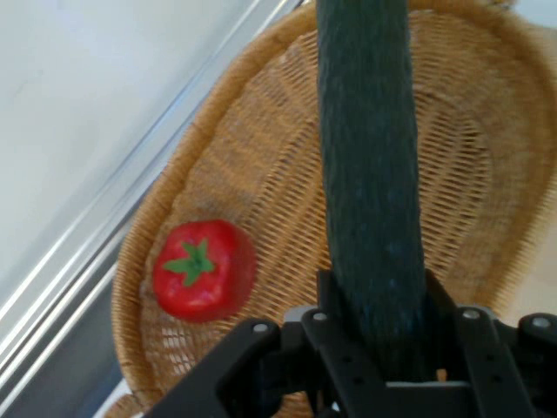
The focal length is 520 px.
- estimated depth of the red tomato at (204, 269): 15 in.
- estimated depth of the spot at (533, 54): 14 in.
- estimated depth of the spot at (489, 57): 15 in.
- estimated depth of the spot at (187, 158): 16 in.
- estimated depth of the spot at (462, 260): 14 in.
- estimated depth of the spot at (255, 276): 16 in.
